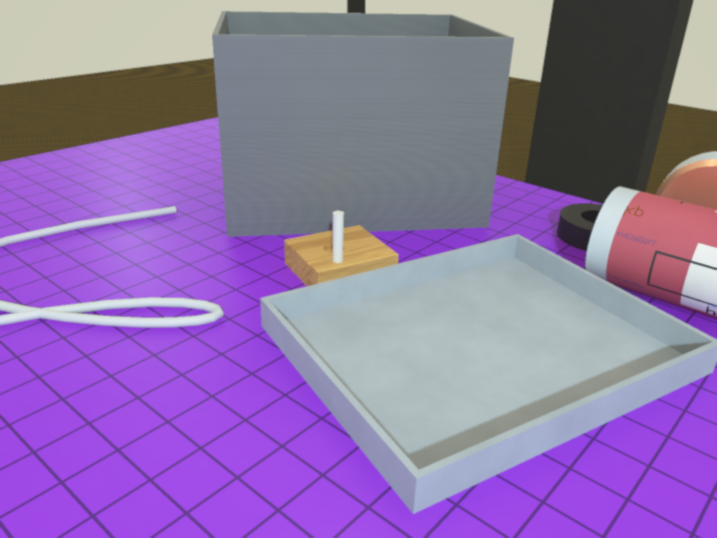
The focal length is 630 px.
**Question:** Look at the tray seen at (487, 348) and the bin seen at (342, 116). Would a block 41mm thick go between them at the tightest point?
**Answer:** Yes

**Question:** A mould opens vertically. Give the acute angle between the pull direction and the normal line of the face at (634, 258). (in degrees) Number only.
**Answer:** 87

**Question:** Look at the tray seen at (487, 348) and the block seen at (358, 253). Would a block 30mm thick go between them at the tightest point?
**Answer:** No

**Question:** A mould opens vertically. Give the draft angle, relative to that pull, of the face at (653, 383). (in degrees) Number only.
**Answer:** 0

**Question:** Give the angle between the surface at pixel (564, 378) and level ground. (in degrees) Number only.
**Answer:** 0

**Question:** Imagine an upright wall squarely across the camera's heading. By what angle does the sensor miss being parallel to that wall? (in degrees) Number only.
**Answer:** 27

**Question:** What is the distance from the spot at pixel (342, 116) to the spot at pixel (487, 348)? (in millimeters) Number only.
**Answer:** 220

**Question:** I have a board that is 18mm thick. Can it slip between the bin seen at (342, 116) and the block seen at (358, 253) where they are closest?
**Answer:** Yes

